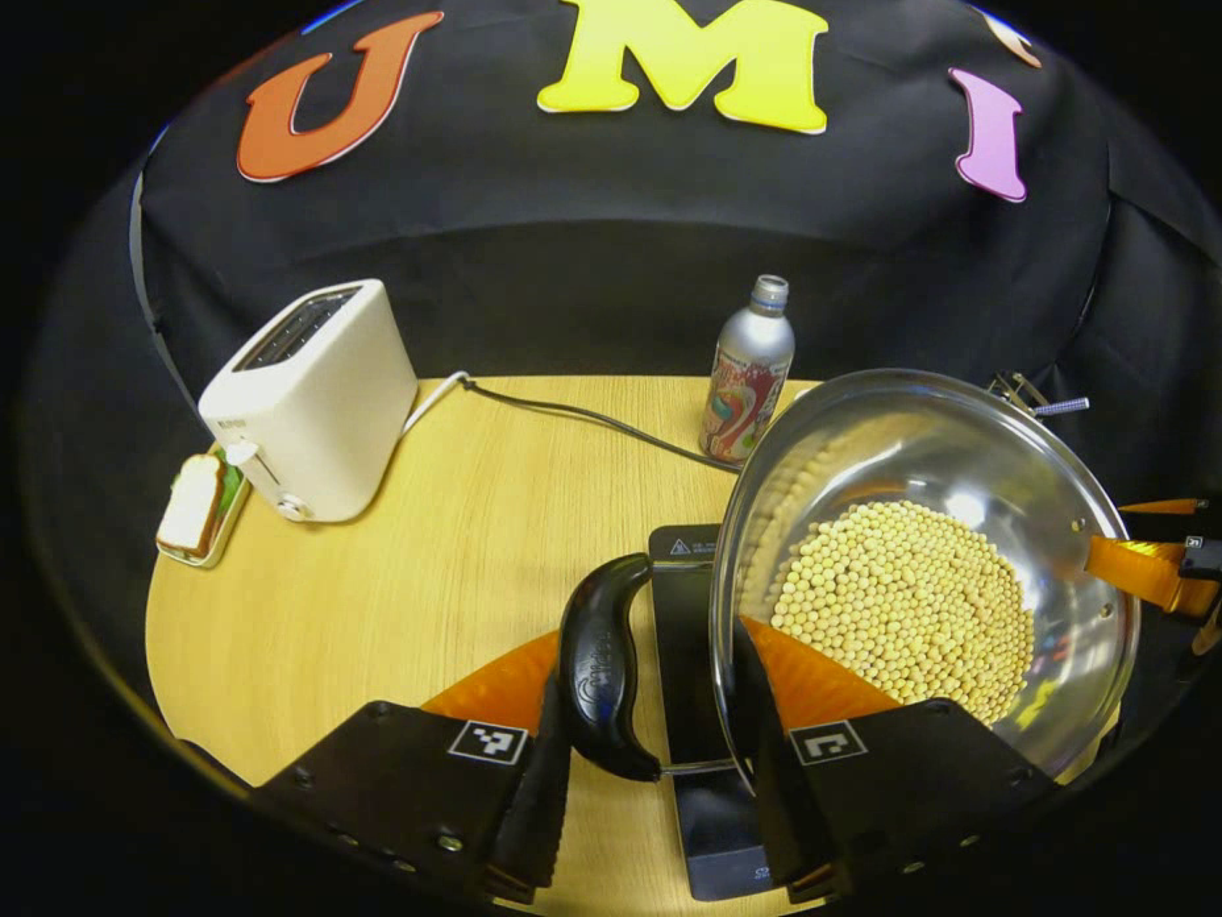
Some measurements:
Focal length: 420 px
[request] Hey, how wide's the bottle (inches)? A rough figure will do. Number only.
[reply] 2
